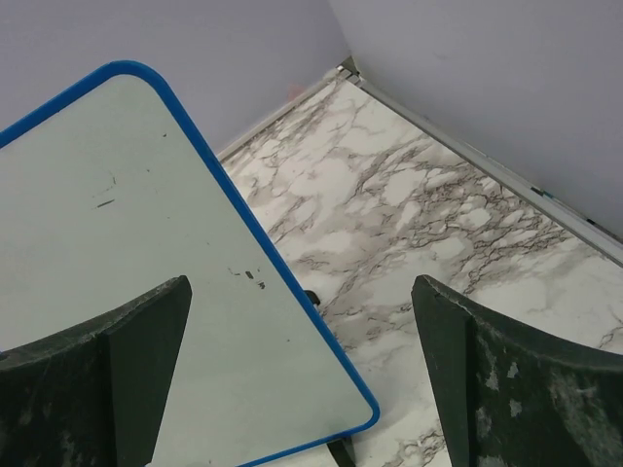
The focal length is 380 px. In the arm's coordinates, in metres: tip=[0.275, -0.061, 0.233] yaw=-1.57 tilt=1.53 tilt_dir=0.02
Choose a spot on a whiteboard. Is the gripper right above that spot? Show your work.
Whiteboard: pixel (120, 203)
Spot straight below the gripper: (423, 411)
Offset right in the image ≈ -0.100 m
Offset up in the image ≈ 0.065 m
Image right, in the arm's axes = (cos(yaw), sin(yaw)) = (cos(-1.57), sin(-1.57)) = (0.001, -1.000)
Image up, in the arm's axes = (-sin(yaw), cos(yaw)) = (1.000, 0.001)
Move = offset right * image right + offset up * image up = -0.100 * (0.001, -1.000) + 0.065 * (1.000, 0.001) = (0.065, 0.100) m
Target = tip + move = (0.275, -0.061) + (0.065, 0.100) = (0.340, 0.039) m
Distance to move = sqrt(0.065^2 + 0.100^2) = 0.119 m
Lined up (within 0.02 m)? 0.119 >= 0.02, so no
